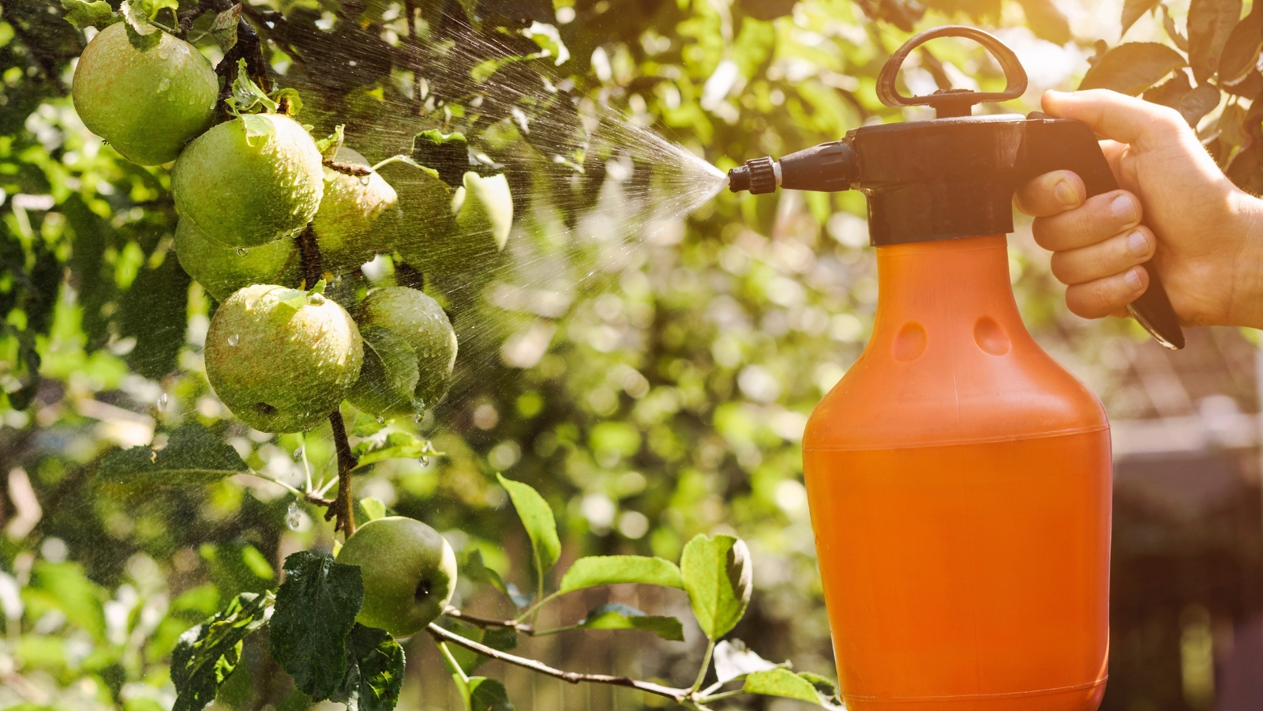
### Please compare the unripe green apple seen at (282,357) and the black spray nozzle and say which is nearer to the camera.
The unripe green apple.

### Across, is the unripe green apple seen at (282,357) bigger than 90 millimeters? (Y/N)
N.

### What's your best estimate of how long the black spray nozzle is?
54 millimeters.

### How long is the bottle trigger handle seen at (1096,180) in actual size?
124 millimeters.

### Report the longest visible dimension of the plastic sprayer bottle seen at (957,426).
276 millimeters.

